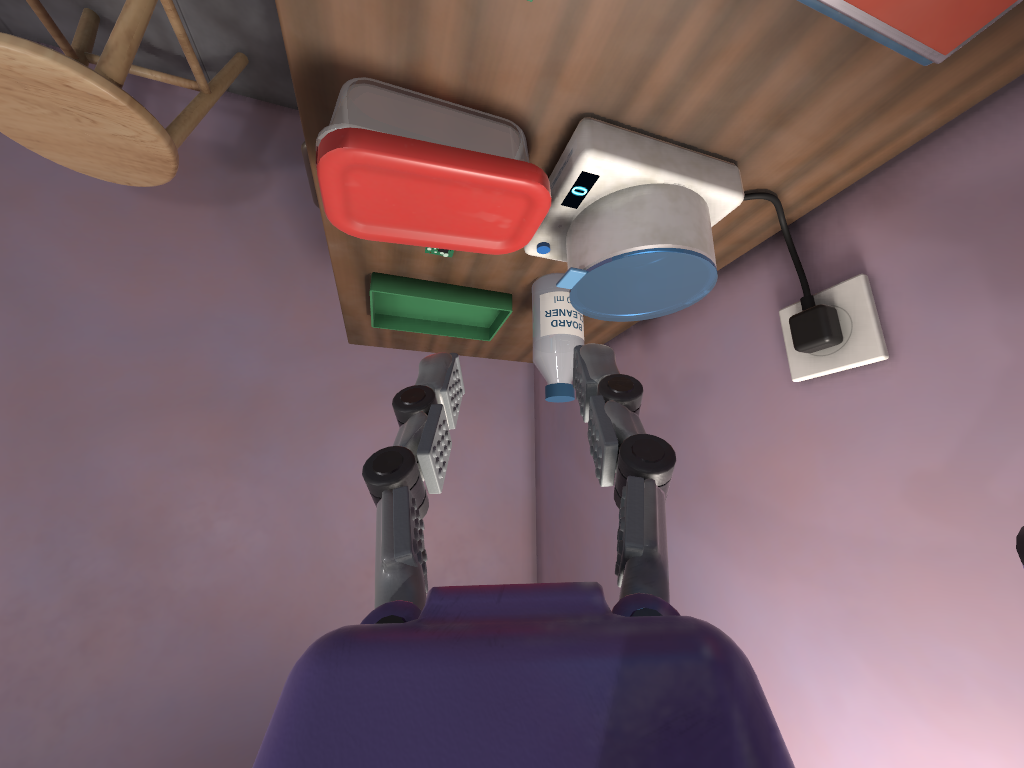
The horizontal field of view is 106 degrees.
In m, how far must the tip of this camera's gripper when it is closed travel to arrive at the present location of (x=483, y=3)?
0.254

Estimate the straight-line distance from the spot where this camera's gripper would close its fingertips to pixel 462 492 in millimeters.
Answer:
952

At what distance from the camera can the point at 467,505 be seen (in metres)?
1.025

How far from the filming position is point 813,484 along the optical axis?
0.393 metres

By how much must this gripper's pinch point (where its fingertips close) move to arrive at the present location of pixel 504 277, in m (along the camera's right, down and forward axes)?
(-0.012, -0.149, 0.407)

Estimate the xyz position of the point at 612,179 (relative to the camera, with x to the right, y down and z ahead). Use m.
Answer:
(0.081, -0.164, 0.312)

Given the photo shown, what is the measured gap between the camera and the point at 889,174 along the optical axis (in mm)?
353

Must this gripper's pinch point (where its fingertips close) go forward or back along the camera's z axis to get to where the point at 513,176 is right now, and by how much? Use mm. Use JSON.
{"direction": "forward", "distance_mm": 146}

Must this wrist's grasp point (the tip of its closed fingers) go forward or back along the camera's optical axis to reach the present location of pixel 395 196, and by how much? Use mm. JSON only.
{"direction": "forward", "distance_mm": 159}

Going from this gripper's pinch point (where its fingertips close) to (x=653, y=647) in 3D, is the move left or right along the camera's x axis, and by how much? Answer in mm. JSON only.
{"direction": "right", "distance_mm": 16}

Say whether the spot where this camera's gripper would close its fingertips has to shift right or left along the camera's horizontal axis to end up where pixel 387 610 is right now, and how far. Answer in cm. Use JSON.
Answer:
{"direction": "left", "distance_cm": 2.3}

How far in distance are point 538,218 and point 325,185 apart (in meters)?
0.159

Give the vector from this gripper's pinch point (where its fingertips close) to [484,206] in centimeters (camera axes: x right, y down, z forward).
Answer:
(-2.4, -14.2, 17.7)

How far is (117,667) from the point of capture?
0.747 m

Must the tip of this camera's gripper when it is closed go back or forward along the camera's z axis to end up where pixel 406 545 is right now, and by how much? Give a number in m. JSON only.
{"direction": "back", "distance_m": 0.052}

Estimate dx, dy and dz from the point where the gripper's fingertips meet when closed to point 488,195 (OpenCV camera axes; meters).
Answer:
(-0.020, -0.145, 0.166)

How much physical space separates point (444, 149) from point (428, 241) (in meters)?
0.088

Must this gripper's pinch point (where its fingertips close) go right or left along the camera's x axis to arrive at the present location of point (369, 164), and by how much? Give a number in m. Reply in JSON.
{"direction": "left", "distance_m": 0.095}

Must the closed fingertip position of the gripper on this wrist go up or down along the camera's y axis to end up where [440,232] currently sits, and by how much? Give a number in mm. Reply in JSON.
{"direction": "up", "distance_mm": 132}

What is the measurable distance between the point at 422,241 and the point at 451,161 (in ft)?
0.291
